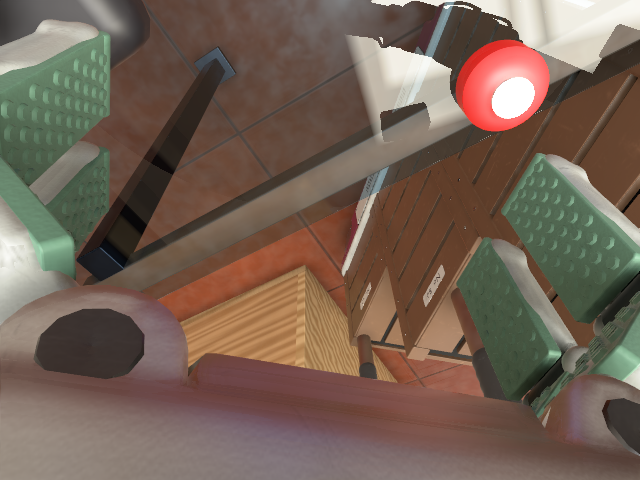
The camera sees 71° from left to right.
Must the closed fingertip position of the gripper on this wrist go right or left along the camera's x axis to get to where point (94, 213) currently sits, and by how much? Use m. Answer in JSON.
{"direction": "left", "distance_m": 0.060}

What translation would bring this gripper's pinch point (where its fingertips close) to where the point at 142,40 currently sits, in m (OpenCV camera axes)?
(-0.109, -0.107, 0.149)

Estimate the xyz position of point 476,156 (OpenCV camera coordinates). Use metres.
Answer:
(0.218, -0.116, 0.621)

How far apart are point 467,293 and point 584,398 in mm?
94

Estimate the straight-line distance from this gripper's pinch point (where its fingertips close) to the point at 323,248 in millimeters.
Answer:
1244

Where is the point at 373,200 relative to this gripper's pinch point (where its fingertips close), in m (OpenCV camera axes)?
(0.131, -0.079, 0.957)

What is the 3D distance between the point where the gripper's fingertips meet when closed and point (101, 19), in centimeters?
20.8

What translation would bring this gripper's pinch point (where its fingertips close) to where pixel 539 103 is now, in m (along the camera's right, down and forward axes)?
(0.155, -0.079, 0.185)

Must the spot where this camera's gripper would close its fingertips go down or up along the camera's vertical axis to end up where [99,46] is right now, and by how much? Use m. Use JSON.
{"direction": "up", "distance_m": 0.026}

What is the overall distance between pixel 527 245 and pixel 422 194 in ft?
2.250

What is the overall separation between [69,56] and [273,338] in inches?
46.70

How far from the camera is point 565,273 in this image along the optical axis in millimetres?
105

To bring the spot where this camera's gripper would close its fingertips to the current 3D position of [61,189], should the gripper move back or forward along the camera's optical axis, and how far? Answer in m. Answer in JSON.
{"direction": "back", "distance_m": 0.026}

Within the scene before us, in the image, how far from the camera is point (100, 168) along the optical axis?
11.8cm

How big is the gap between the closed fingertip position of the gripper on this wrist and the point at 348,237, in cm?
117.6

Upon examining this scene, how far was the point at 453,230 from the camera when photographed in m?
0.645

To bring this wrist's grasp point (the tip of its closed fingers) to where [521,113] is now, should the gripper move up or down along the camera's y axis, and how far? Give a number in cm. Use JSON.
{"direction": "up", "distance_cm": 7.1}

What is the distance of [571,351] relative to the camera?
0.106m

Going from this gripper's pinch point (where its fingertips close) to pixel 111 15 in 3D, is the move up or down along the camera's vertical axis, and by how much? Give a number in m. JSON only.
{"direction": "up", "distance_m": 0.112}

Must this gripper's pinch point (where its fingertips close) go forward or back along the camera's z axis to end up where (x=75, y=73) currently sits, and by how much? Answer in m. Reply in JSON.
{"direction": "back", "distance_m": 0.037}
